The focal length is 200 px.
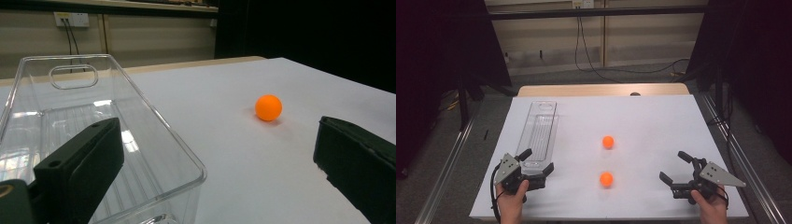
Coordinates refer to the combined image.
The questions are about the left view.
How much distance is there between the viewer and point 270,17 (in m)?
1.238

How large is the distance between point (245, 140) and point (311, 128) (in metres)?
0.119

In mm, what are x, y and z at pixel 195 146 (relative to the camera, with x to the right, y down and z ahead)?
(-3, 41, 248)

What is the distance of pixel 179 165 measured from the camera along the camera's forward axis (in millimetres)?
143

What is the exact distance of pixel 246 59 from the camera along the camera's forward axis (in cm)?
71.0

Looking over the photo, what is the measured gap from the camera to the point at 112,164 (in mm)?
78

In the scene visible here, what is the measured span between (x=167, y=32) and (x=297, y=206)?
1.611m

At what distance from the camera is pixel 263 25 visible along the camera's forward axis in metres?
1.299

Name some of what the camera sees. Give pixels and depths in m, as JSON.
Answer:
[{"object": "orange ball", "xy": [268, 107], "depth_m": 0.298}, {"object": "tray", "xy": [139, 161], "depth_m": 0.216}]

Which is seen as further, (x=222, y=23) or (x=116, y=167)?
(x=222, y=23)

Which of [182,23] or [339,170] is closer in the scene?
[339,170]

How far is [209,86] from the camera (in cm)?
41.4

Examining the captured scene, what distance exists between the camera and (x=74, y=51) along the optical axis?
1.307m

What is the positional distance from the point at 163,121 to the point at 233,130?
0.151m

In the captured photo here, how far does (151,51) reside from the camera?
158.9 cm

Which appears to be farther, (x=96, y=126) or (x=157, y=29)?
(x=157, y=29)

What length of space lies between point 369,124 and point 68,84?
47.6 cm

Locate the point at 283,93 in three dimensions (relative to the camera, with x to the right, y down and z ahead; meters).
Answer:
(0.178, -0.040, 0.422)
